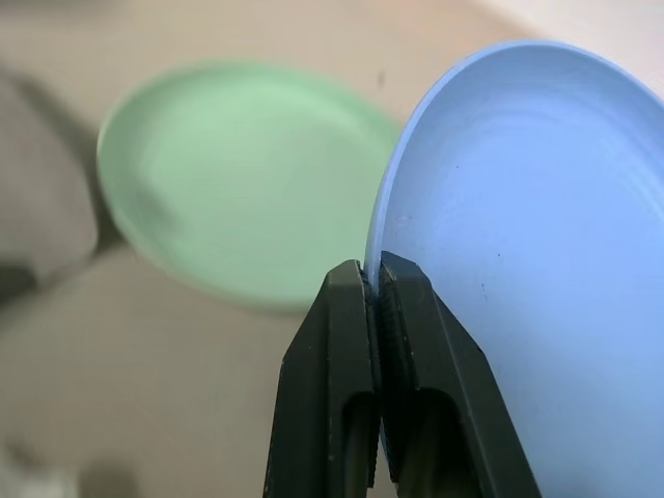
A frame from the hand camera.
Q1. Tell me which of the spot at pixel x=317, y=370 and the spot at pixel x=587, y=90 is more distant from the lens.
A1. The spot at pixel x=587, y=90.

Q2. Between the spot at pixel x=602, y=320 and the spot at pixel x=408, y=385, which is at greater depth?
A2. The spot at pixel x=602, y=320.

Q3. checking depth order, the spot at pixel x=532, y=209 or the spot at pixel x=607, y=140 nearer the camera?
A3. The spot at pixel x=532, y=209.

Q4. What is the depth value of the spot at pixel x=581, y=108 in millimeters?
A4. 161 mm.

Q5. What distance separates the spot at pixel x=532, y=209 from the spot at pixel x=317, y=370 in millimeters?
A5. 113 mm.

